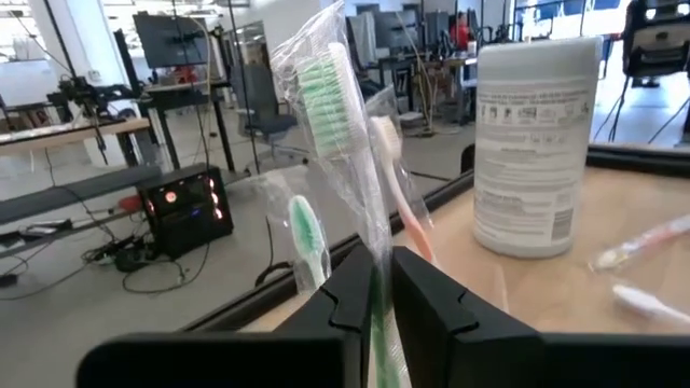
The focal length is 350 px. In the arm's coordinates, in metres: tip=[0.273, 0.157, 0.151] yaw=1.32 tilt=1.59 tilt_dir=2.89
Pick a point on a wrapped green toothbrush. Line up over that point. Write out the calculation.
Wrapped green toothbrush: at (335, 119)
Spot straight below the gripper: (380, 258)
Error right in the picture ≈ -0.010 m
Error up in the picture ≈ 0.014 m
Picture right, in the arm's axes = (cos(yaw), sin(yaw)) = (cos(1.32), sin(1.32)) = (0.248, 0.969)
Picture up, in the arm's axes = (-sin(yaw), cos(yaw)) = (-0.969, 0.248)
Move = error right × picture right + error up × picture up = -0.010 × (0.248, 0.969) + 0.014 × (-0.969, 0.248) = (-0.016, -0.006) m
New position = tip + move = (0.273, 0.157) + (-0.016, -0.006) = (0.257, 0.151) m
Length of the move = √((-0.016)² + (-0.006)²) = 0.017 m
Lined up before the move (within 0.02 m)? 0.017 < 0.02, so yes
